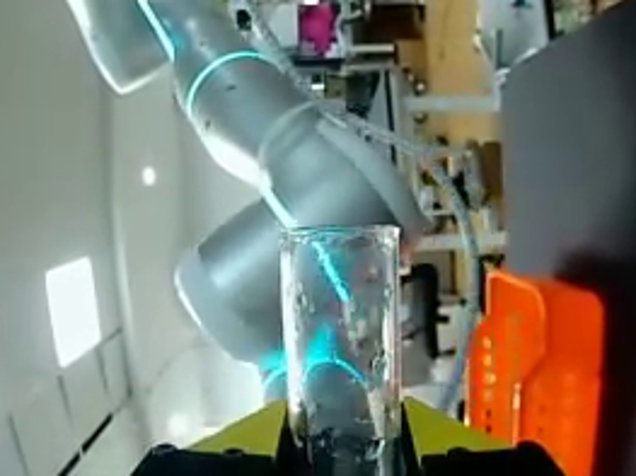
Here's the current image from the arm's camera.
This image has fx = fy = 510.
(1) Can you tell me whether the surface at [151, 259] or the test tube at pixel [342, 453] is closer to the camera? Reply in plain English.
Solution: Of the surface at [151, 259] and the test tube at pixel [342, 453], nearest the camera position is the test tube at pixel [342, 453].
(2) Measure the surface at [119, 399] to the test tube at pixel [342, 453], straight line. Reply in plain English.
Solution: The distance separating the surface at [119, 399] and the test tube at pixel [342, 453] is roughly 3.98 m.
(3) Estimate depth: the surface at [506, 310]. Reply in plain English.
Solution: The z-distance from the camera to the surface at [506, 310] is 0.52 m.
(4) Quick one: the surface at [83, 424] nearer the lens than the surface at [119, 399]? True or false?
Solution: True
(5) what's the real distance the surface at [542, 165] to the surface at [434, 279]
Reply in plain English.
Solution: distance from the surface at [542, 165] to the surface at [434, 279] is roughly 2.07 m
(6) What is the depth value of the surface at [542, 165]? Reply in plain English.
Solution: In this image, the depth of the surface at [542, 165] is roughly 0.52 m.
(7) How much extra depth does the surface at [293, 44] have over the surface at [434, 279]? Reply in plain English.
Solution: The surface at [293, 44] sits deeper in the scene than the surface at [434, 279], by 2.58 m.
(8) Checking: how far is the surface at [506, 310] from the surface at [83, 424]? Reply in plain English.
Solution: As the crow flies, the surface at [506, 310] to the surface at [83, 424] is 3.19 m.
